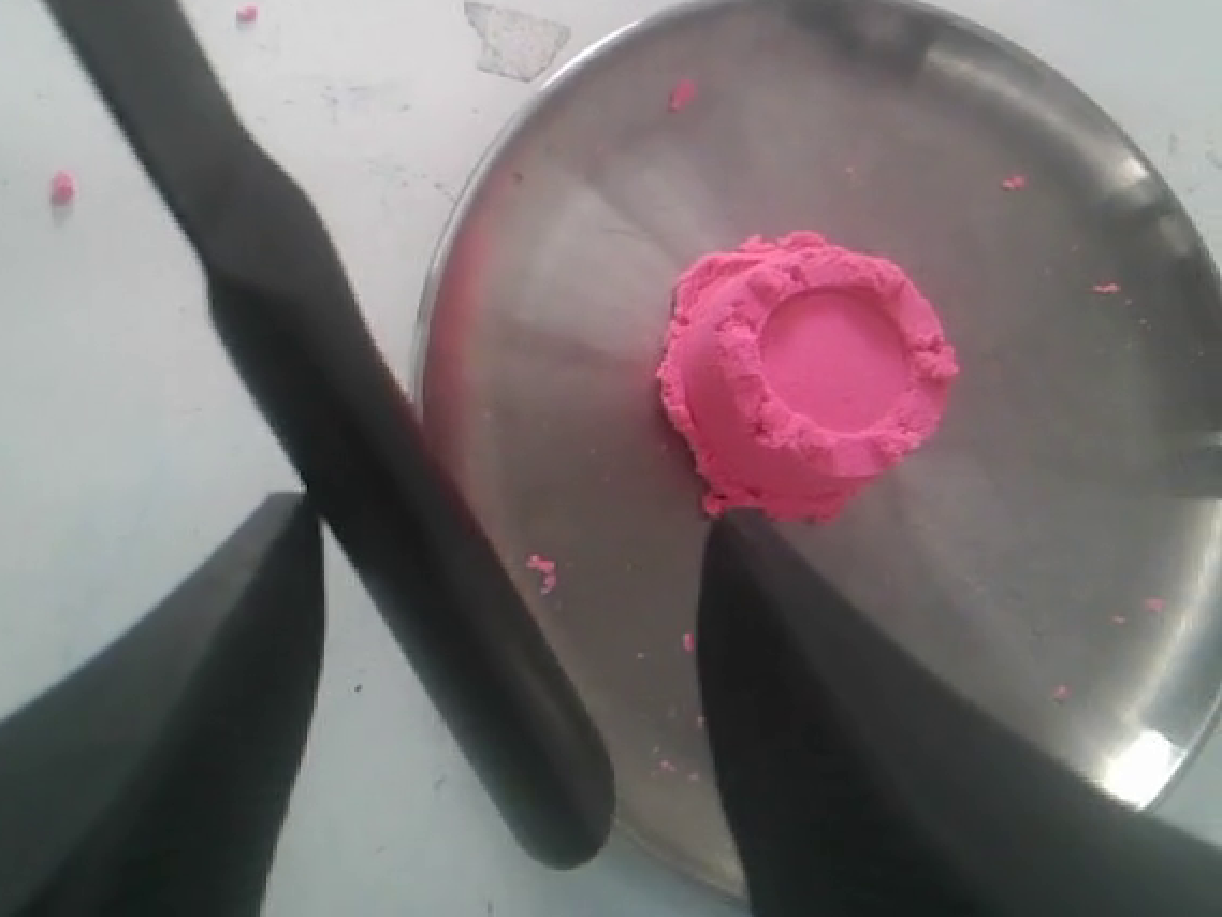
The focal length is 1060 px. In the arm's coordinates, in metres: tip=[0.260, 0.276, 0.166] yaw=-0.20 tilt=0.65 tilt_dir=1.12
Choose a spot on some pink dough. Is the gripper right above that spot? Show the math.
Pink dough: at (808, 374)
Spot straight below the gripper: (402, 637)
Offset right in the picture: about 0.090 m
Offset up in the picture: about 0.062 m
Picture right, in the arm's axes = (cos(yaw), sin(yaw)) = (cos(-0.20), sin(-0.20)) = (0.980, -0.199)
Picture up, in the arm's axes = (-sin(yaw), cos(yaw)) = (0.199, 0.980)
Move = offset right * picture right + offset up * picture up = 0.090 * (0.980, -0.199) + 0.062 * (0.199, 0.980) = (0.101, 0.043) m
Target = tip + move = (0.260, 0.276) + (0.101, 0.043) = (0.361, 0.319) m
Length of the move = sqrt(0.101^2 + 0.043^2) = 0.110 m
Lined up (within 0.02 m)? 0.110 >= 0.02, so no
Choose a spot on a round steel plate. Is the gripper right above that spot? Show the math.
Round steel plate: at (1051, 164)
Spot straight below the gripper: (402, 637)
Offset right in the picture: about 0.184 m
Offset up in the picture: about 0.138 m
Picture right, in the arm's axes = (cos(yaw), sin(yaw)) = (cos(-0.20), sin(-0.20)) = (0.980, -0.199)
Picture up, in the arm's axes = (-sin(yaw), cos(yaw)) = (0.199, 0.980)
Move = offset right * picture right + offset up * picture up = 0.184 * (0.980, -0.199) + 0.138 * (0.199, 0.980) = (0.208, 0.099) m
Target = tip + move = (0.260, 0.276) + (0.208, 0.099) = (0.468, 0.375) m
Length of the move = sqrt(0.208^2 + 0.099^2) = 0.230 m
Lined up (within 0.02 m)? 0.230 >= 0.02, so no
